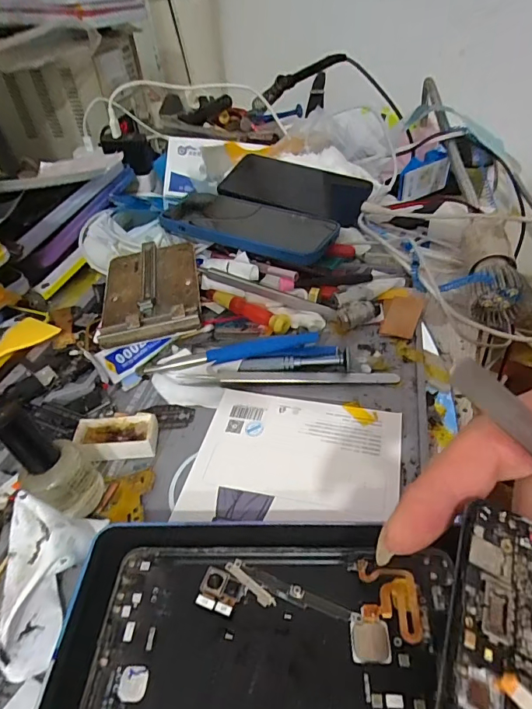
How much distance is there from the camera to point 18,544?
21.1 cm

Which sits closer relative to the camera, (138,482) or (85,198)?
(138,482)

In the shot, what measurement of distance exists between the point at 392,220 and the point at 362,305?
15.1cm

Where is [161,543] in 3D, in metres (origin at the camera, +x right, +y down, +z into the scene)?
(-0.052, 0.094, 0.217)

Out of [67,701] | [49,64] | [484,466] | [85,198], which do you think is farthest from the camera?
[49,64]

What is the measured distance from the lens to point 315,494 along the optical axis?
0.791 ft

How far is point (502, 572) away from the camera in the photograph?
0.122 meters

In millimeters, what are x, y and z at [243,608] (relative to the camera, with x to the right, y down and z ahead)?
(-10, 113, 194)

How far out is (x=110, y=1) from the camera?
0.578 meters

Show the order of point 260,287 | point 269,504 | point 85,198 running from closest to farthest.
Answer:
1. point 269,504
2. point 260,287
3. point 85,198

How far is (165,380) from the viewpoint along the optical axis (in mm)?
317

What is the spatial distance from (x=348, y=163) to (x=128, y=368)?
1.081 feet

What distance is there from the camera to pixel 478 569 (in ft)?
0.398

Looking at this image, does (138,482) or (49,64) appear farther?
(49,64)

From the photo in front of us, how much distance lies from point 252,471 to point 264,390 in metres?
0.067

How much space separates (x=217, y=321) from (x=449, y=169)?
1.094 feet

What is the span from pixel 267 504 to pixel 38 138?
0.640m

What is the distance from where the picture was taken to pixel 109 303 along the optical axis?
0.363 metres

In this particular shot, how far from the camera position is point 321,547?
8.16 inches

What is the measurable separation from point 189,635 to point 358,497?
10.6cm

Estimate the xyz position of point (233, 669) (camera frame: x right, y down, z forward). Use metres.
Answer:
(-0.013, 0.129, 0.178)

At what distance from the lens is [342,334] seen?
13.56 inches
